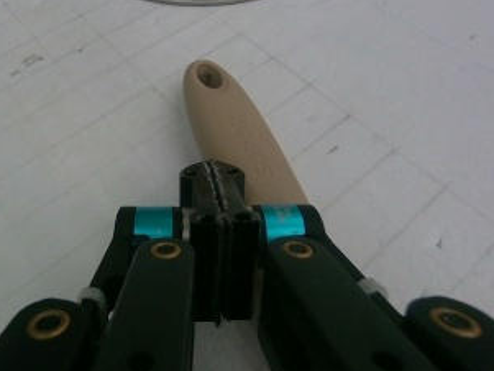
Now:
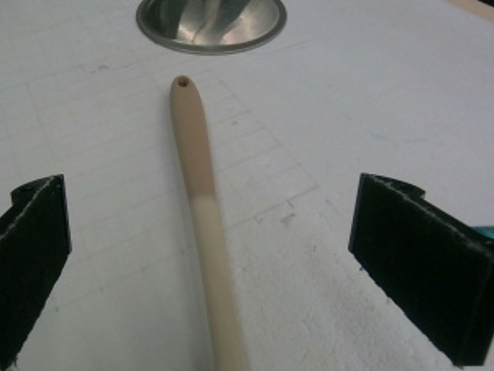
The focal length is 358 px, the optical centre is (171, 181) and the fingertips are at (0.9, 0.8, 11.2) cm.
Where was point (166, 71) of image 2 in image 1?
[159, 49]
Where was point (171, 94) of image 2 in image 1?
[188, 101]
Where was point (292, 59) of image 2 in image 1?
out of view
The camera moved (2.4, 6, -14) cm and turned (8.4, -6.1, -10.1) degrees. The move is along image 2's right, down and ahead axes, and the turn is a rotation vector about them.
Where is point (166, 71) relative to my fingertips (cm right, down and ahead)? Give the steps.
In image 1: (159, 49)
Lens distortion: small
Corrected for the turn = (159, 49) rotated by (-8.4, 6.1, 10.1) degrees = (215, 108)
Shift in x = 215 - 166 = 49 px
Pixels from centre = 215 - 171 = 44 px
Depth = (focal length · move right - pixels from centre · move ahead) / shift = (358 · 2.4 - 44 · (-14)) / 49 = (859.2 - (-616)) / 49 = 1475.2 / 49 = 30.1 cm
Right of the camera = (x - centre x) · depth / focal length = (166 - 171) · 30.1 / 358 = -0.4 cm
Down from the camera = (y - centre y) · depth / focal length = (71 - 181) · 30.1 / 358 = -9.2 cm
Offset = (right, down, depth) - fingertips = (-0.4, -9.2, 30.1) - (0.9, 0.8, 11.2) = (-1.3, -10.0, 18.9) cm
Would closing now pinch that exact spot? no
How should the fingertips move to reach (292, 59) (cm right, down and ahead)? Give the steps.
In image 1: out of view, so can't triangulate
Estimated depth ≈ 30.2 cm
Right of the camera ≈ 10.4 cm
Down from the camera ≈ -10.3 cm
Offset = (right, down, depth) - fingertips = (10.4, -10.3, 30.2) - (0.9, 0.8, 11.2) = (9.5, -11.1, 19.0) cm
Would closing now pinch that exact spot? no
